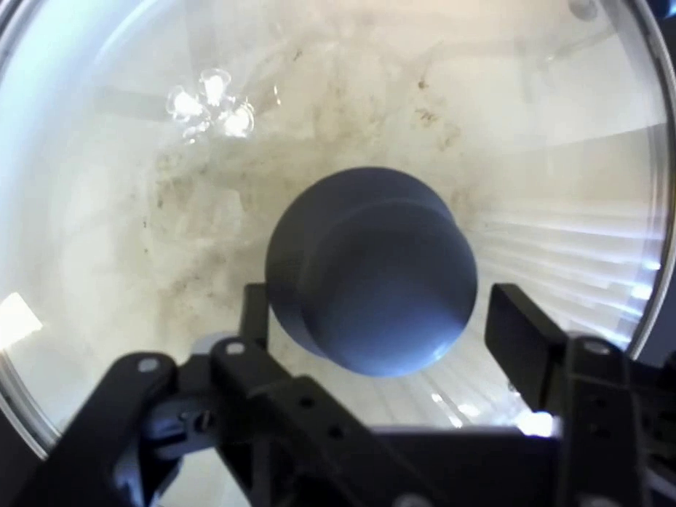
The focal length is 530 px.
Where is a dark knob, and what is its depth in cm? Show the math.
Pixel: (386, 286)
Endpoints: (277, 224), (471, 316)
Size in the image = √((471 − 277)² + (316 − 224)²) = 215 px
Real size ≈ 6.4 cm
Depth = focal length × real size / size in the image = 530 × 6.4 / 215 = 15.8 cm
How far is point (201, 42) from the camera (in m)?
0.233
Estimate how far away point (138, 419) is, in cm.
9.8
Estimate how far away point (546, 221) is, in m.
0.257
